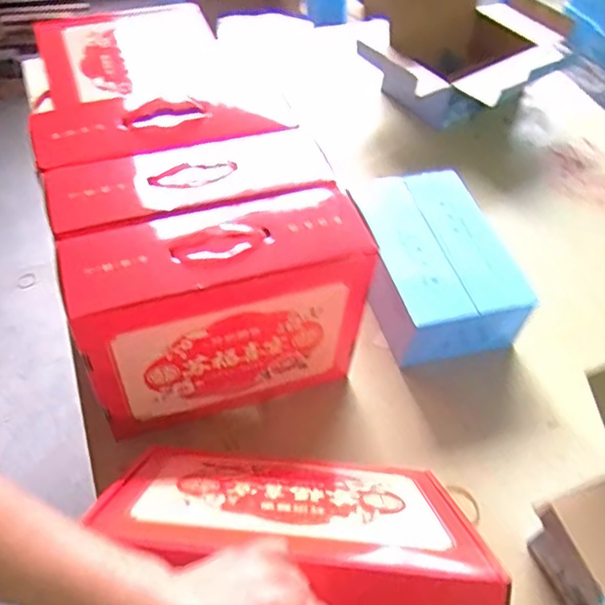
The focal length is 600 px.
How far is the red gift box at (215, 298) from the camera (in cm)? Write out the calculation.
Endpoints: (69, 329), (376, 261)
True span: about 39.9 cm
Span in the image = sqrt((376 - 69)^2 + (329 - 261)^2) = 314 px
Distance = focal length * true span / span in the image = 600 * 39.9 / 314 = 76.2 cm
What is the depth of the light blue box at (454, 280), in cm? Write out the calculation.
Endpoints: (423, 172), (459, 356)
True span: about 30.4 cm
Span in the image = sqrt((459 - 423)^2 + (356 - 172)^2) = 187 px
Distance = focal length * true span / span in the image = 600 * 30.4 / 187 = 97.5 cm
